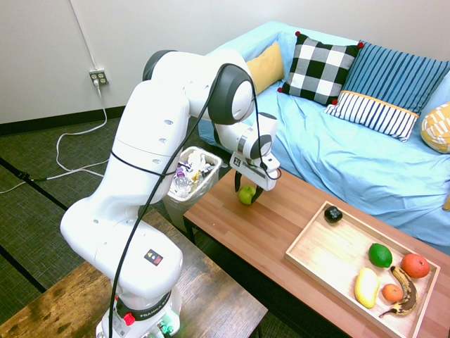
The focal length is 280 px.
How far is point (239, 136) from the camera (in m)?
0.871
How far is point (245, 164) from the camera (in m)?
1.044
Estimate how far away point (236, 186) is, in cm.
111.7
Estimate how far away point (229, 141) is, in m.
0.892
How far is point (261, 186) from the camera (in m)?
1.022
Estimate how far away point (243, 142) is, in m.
0.865
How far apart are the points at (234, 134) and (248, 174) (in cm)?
22.0
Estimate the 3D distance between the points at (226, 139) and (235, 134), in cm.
3.4
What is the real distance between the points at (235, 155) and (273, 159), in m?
0.153
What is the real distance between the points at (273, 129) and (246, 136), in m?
0.119
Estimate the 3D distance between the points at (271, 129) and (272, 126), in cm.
1.2
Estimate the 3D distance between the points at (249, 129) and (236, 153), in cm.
20.0
